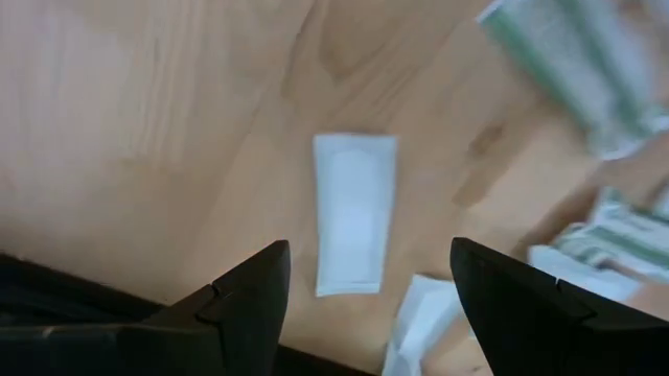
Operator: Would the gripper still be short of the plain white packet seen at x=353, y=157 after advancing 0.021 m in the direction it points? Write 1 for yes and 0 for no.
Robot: 1
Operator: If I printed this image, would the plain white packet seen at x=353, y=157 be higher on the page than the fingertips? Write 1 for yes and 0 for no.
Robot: 1.
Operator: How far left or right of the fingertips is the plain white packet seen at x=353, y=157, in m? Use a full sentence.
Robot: The left/right gap between the gripper fingers and the plain white packet seen at x=353, y=157 measures 0.003 m left.
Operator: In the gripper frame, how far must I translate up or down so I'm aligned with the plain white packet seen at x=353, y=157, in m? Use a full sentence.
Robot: Aligning the fingers with the plain white packet seen at x=353, y=157, as seen in the wrist camera, takes a vertical move of 0.021 m up.
